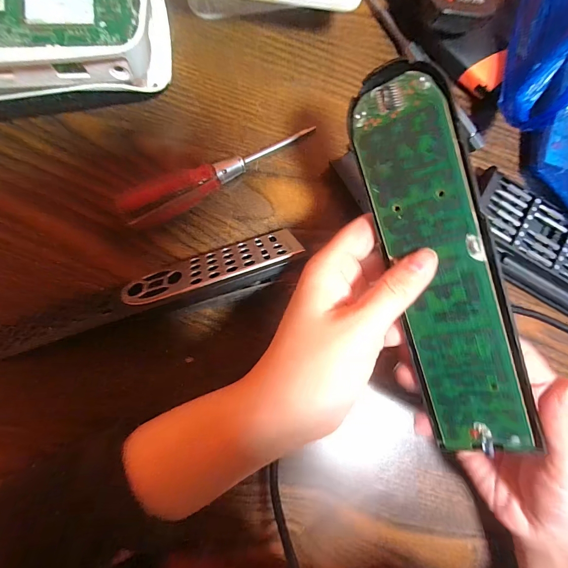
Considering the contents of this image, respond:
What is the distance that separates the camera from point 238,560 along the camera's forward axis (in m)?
0.21

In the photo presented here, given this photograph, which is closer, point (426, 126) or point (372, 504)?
point (426, 126)

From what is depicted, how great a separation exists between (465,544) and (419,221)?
0.24 meters

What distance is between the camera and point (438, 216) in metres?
0.15

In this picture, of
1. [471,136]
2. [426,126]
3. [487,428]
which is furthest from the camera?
[471,136]

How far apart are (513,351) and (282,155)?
183mm

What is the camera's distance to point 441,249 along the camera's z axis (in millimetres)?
157

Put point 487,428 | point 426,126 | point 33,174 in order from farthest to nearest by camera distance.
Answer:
point 33,174
point 487,428
point 426,126

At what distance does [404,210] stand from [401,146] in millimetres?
29

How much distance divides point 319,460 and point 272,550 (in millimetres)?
64

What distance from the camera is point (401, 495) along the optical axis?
0.24 m

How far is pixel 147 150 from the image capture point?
0.735 feet

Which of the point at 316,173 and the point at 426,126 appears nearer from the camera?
the point at 426,126

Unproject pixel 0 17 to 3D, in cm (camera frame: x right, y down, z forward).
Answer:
(-15.5, -14.6, 18.2)

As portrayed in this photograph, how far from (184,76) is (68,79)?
73mm

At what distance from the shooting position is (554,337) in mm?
252

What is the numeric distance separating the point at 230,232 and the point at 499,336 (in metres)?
0.17

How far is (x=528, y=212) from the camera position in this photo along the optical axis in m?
0.24

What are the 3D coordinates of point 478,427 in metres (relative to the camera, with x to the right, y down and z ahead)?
(0.100, 0.074, 0.171)

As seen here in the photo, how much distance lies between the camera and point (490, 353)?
0.528 feet

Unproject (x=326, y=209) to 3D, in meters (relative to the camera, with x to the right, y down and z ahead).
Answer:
(0.030, -0.053, 0.237)

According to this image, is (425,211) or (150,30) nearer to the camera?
(425,211)

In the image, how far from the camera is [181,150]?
0.23m
